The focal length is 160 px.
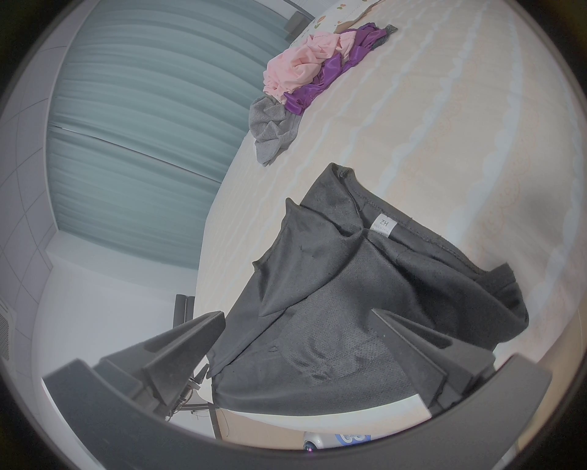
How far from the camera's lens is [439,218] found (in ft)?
0.295

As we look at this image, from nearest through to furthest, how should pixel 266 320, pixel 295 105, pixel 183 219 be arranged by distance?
pixel 266 320 < pixel 295 105 < pixel 183 219

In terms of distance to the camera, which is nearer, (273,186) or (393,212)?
(393,212)

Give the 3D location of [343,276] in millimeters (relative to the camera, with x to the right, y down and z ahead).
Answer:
(45, 36, 135)

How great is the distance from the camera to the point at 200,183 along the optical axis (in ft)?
4.884

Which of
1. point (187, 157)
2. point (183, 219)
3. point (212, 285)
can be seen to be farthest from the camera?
point (183, 219)

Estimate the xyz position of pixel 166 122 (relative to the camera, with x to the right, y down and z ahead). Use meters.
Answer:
(-1.127, -0.999, 0.969)

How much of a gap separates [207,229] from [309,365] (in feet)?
4.166

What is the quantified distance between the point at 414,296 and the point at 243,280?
0.313 meters

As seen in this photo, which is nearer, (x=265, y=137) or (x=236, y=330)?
(x=236, y=330)

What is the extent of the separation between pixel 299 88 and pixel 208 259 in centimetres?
78.5

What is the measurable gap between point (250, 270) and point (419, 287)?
0.286 m

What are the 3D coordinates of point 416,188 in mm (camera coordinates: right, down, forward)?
(102, -39, 108)

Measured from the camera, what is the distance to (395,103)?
0.134 m

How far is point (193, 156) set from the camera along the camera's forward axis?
4.193ft

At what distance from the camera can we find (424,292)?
78 millimetres

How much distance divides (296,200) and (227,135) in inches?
58.37

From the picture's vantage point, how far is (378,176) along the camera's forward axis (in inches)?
5.51

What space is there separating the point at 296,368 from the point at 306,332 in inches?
1.53

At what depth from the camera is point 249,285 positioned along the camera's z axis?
0.259 m

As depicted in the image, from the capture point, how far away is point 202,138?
1.199 m

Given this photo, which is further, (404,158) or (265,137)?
(265,137)

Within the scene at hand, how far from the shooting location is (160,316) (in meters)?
1.808
